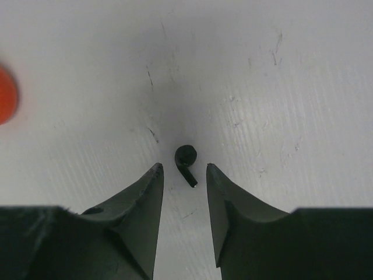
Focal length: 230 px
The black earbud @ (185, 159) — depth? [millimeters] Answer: 166 mm
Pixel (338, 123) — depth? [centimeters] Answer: 16.4 cm
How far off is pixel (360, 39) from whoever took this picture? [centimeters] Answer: 15.3 cm
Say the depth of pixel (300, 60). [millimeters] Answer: 157 mm
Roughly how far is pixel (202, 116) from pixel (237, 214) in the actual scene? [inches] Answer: 4.1 in
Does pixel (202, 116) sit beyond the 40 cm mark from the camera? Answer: no
